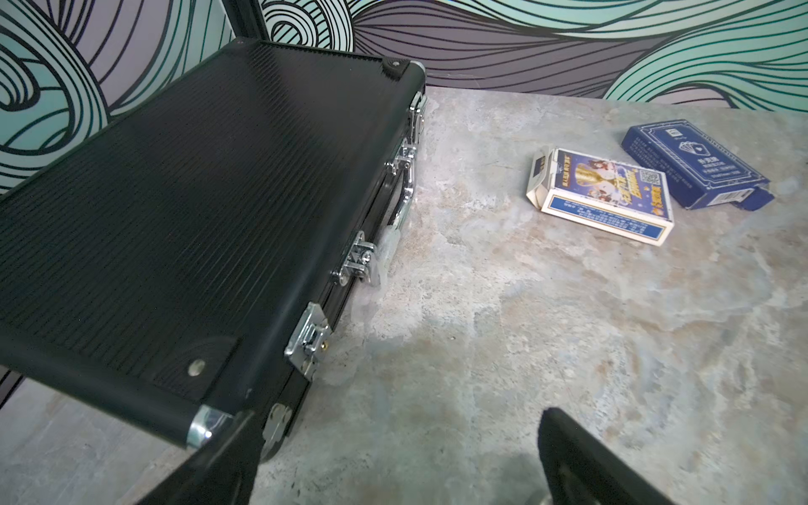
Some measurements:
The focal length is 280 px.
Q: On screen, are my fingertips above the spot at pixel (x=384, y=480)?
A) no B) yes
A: B
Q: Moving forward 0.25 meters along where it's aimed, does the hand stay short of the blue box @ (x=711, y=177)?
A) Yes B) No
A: B
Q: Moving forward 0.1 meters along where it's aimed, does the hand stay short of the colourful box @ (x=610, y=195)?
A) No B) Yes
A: B
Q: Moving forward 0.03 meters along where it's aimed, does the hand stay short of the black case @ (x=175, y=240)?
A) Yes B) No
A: A
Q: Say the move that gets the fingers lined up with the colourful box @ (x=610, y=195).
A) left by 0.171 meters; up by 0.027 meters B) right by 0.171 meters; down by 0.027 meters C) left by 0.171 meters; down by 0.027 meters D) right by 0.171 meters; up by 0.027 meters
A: D
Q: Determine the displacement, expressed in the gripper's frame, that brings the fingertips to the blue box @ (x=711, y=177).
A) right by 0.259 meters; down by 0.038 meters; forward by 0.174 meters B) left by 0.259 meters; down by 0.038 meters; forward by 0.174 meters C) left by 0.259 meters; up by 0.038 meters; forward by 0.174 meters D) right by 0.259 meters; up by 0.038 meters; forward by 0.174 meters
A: D
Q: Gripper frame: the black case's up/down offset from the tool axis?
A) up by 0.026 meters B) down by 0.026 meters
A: A
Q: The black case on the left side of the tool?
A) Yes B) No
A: A
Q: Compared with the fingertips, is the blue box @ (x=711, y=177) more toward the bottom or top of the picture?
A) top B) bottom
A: A
